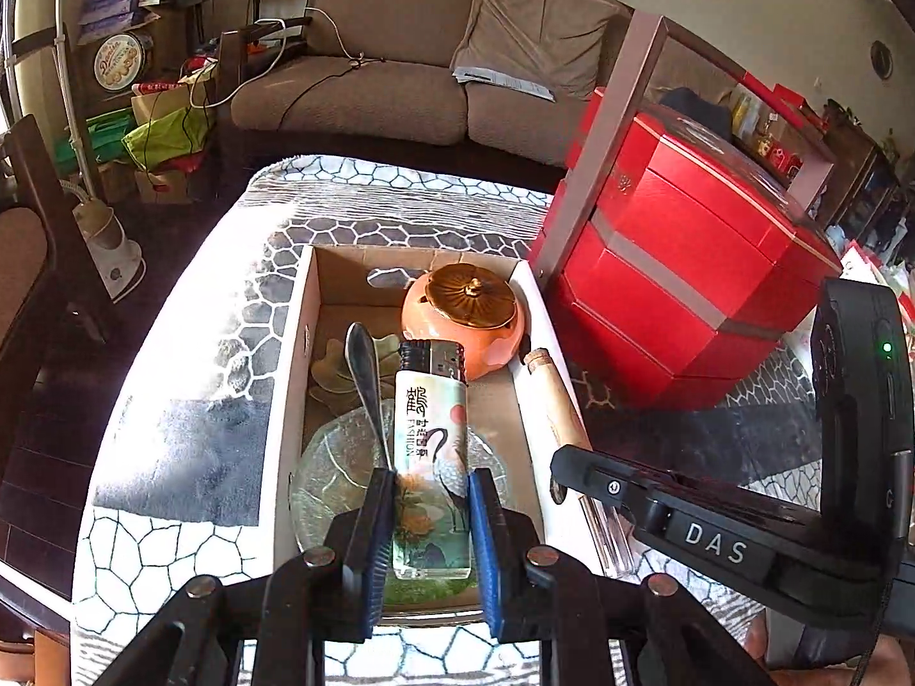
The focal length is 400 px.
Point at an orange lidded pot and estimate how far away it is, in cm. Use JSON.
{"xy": [468, 311], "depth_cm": 26.3}
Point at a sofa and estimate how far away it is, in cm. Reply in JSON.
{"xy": [383, 75], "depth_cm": 82.4}
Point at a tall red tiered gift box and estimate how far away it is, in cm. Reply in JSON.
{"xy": [685, 260], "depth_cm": 22.3}
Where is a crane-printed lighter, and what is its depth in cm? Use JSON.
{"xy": [432, 420], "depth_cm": 13.0}
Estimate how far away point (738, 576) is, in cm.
6.8
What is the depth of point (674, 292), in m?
0.244
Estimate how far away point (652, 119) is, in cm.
19.4
